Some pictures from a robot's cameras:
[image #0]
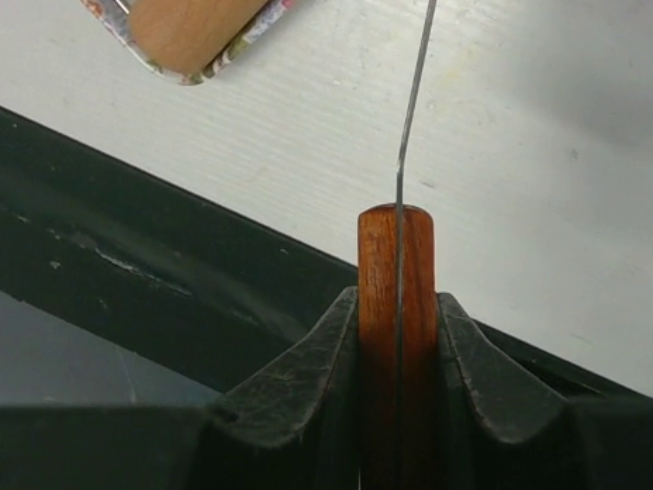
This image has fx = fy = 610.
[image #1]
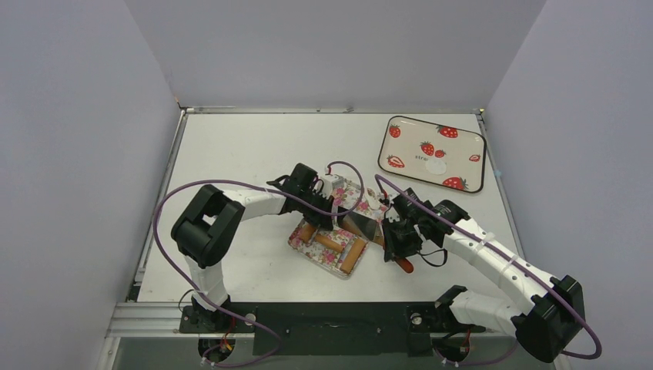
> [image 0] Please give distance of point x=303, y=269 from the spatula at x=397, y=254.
About 182 mm.
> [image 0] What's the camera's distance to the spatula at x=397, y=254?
About 114 mm.
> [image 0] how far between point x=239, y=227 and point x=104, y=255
About 91 mm.
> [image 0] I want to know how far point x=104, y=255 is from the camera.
About 341 mm.
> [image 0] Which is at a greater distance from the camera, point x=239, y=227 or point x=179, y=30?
Point x=239, y=227.
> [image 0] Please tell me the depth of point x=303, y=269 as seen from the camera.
About 293 mm.
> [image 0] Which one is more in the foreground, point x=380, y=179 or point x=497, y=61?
Point x=497, y=61.
